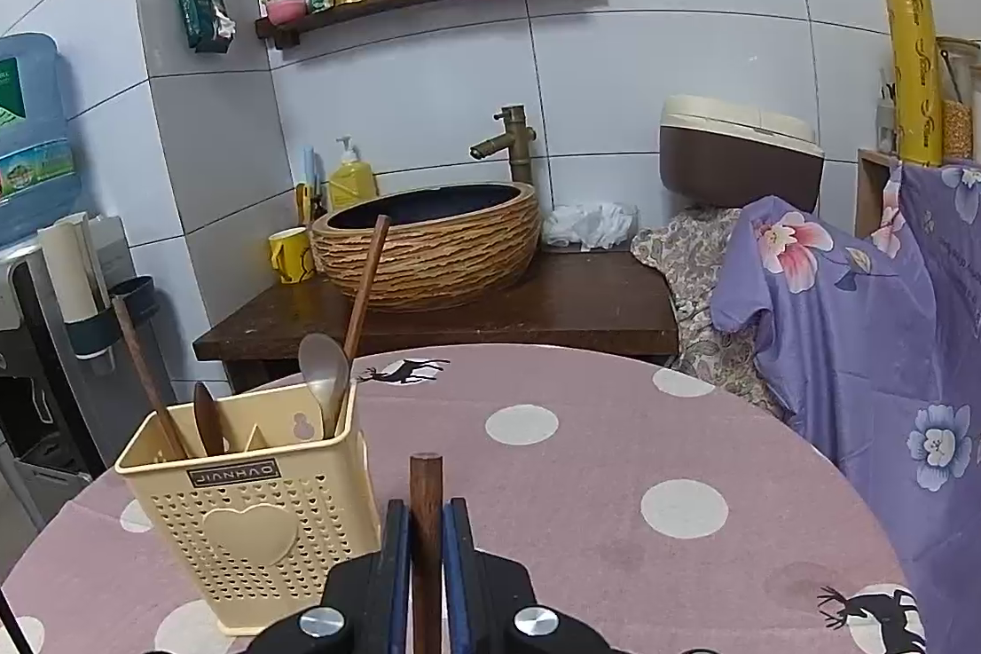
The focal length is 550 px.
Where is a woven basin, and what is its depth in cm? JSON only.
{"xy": [455, 242], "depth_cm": 75.6}
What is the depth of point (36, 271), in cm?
73.0
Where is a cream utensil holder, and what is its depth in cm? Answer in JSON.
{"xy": [257, 523], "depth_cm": 29.2}
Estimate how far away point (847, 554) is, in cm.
29.3
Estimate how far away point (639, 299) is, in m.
0.76
